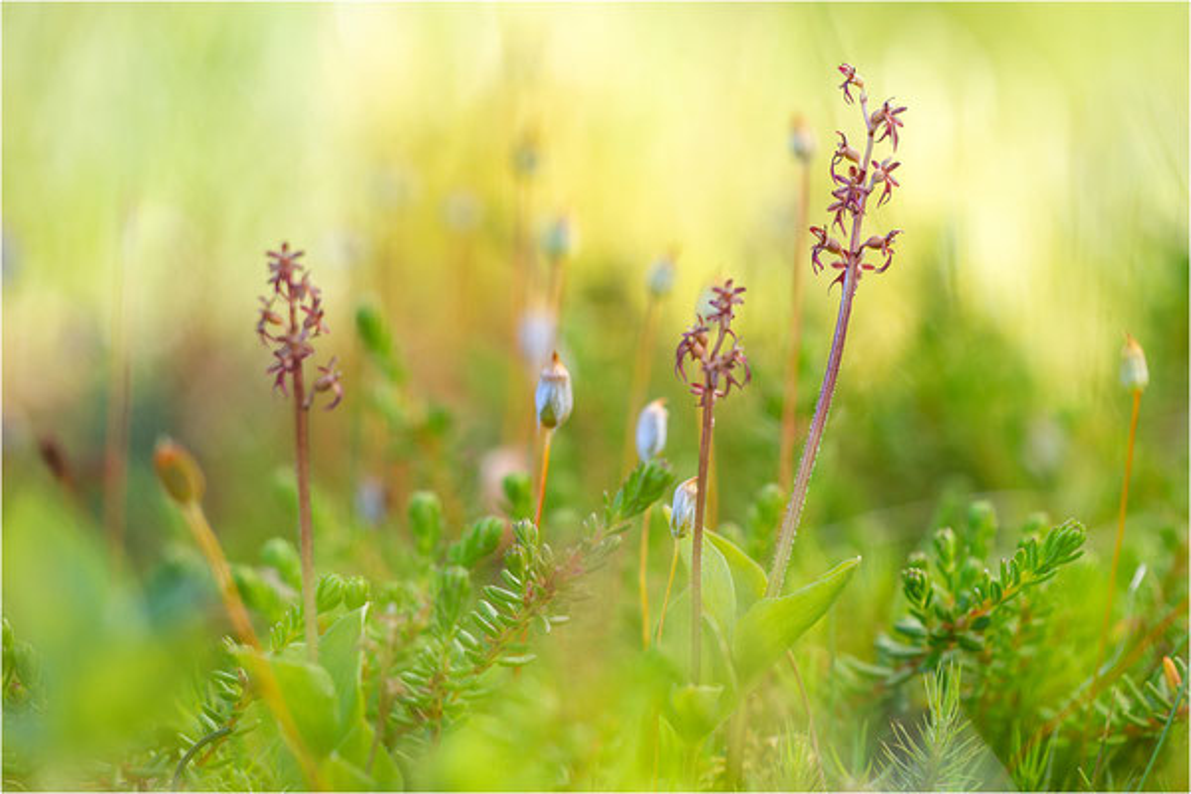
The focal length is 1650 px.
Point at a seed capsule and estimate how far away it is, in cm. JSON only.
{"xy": [554, 396], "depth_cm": 17.7}
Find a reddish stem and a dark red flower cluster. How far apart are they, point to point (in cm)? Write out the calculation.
Reddish stem: at (826, 388), depth ≈ 16.2 cm
Dark red flower cluster: at (858, 189), depth ≈ 16.1 cm
Gap across the image ≈ 2.0 cm
Depth gap = 16.2 - 16.1 = 0.1 cm
Straight-line distance = √(gap across the image² + depth gap²) = √(2.0² + 0.1²) = 2.0 cm
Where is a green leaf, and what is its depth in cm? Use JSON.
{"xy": [785, 622], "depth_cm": 15.6}
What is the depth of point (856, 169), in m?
0.16
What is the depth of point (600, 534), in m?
0.17
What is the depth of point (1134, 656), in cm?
20.4
